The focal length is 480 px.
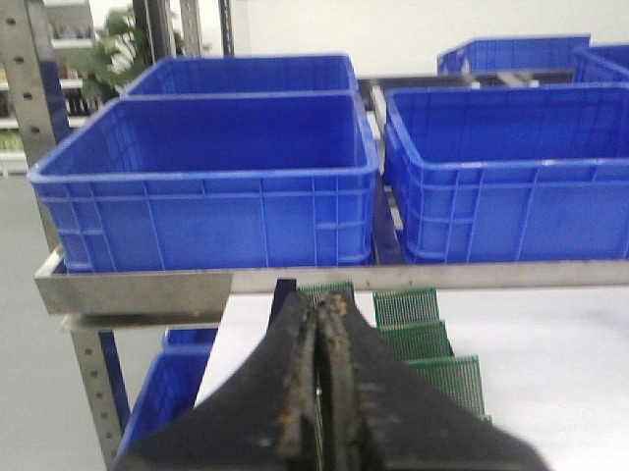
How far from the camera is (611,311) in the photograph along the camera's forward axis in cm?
58.8

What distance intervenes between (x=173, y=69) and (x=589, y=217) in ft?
2.988

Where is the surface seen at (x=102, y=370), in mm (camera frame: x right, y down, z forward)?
(-374, 276, 855)

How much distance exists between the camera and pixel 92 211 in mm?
590

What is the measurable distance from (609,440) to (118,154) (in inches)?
29.69

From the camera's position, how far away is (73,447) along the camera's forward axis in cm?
131.0

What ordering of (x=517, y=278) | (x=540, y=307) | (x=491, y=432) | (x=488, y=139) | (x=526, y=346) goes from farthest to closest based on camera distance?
(x=488, y=139), (x=517, y=278), (x=540, y=307), (x=526, y=346), (x=491, y=432)

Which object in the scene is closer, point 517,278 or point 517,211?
point 517,211

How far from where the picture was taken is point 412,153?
1.980 feet

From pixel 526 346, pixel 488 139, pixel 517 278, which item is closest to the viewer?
pixel 526 346

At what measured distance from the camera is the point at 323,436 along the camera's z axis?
0.107 metres

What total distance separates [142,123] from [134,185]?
319 millimetres

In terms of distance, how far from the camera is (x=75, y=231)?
1.986ft

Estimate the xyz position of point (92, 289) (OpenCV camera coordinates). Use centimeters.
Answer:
(-29.6, 10.1, 64.5)

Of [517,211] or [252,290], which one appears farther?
[252,290]

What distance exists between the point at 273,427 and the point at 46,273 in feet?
2.216

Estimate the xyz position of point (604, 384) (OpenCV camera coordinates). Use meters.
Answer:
(0.285, 0.168, 0.479)

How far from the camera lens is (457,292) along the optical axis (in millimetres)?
641

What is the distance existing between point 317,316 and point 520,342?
49.5cm

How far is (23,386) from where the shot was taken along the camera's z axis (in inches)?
60.70

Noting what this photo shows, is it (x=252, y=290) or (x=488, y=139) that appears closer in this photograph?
(x=252, y=290)

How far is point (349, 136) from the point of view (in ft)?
2.797

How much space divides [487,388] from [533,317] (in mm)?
146
